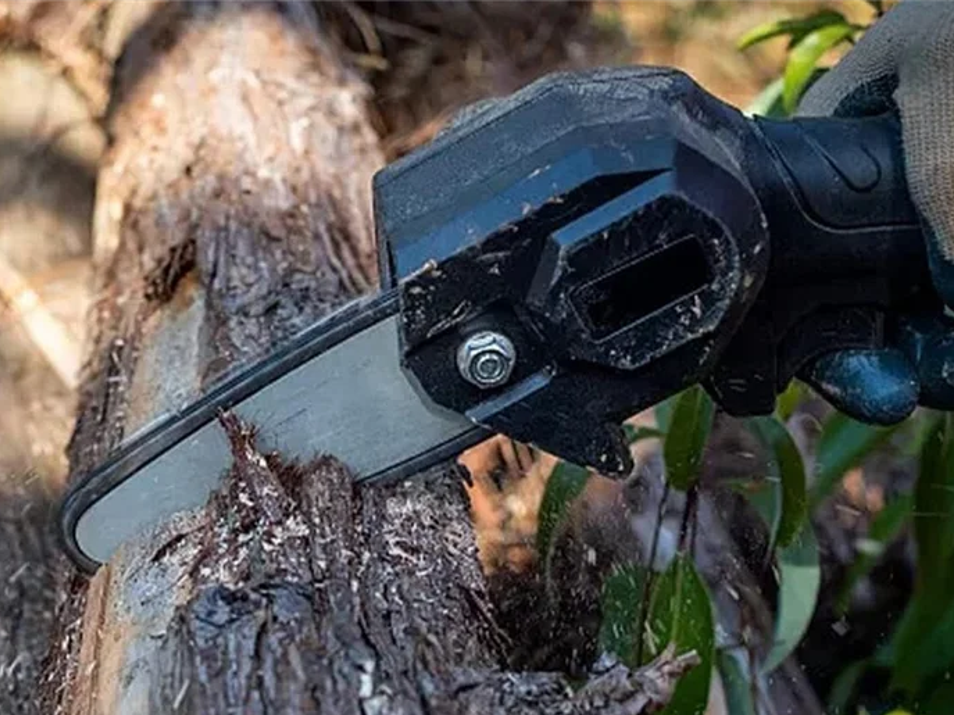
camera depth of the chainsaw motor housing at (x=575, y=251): 0.696 m.
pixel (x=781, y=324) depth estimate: 0.757 m.
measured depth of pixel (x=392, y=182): 0.731 m.
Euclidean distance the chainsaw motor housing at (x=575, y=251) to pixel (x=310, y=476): 0.148 m.
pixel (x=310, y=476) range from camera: 0.787 m.
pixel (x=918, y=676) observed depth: 1.008 m.
